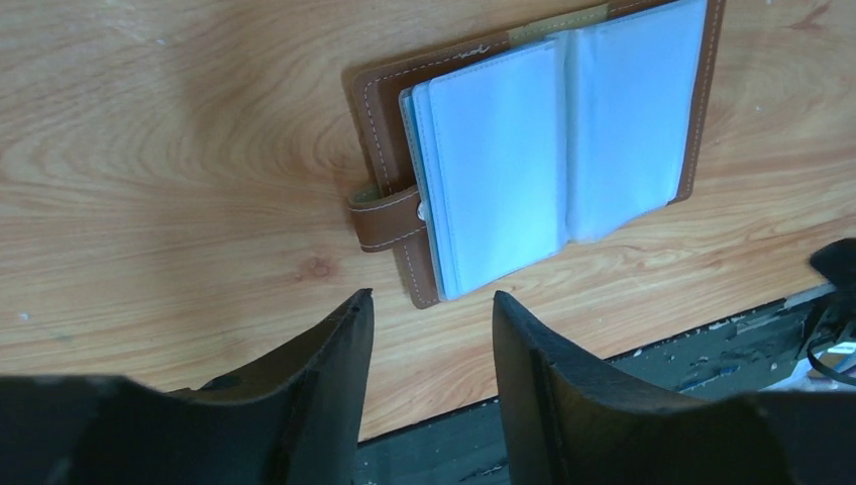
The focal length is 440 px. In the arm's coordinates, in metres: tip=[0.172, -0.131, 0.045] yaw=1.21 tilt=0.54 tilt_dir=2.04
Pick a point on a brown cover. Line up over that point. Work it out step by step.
Brown cover: pixel (391, 227)
Going straight down, the gripper lands at: (400, 251)
Error right in the picture: about -0.006 m
Error up in the picture: about 0.016 m
Picture right, in the arm's axes = (cos(yaw), sin(yaw)) = (cos(1.21), sin(1.21)) = (0.353, 0.936)
Picture up, in the arm's axes = (-sin(yaw), cos(yaw)) = (-0.936, 0.353)
Move = error right * picture right + error up * picture up = -0.006 * (0.353, 0.936) + 0.016 * (-0.936, 0.353) = (-0.017, 0.000) m
Target = tip + move = (0.172, -0.131) + (-0.017, 0.000) = (0.155, -0.131) m
Distance to move = sqrt((-0.017)^2 + 0.000^2) = 0.017 m
Already lined up (within 0.02 m)? 0.017 < 0.02, so yes
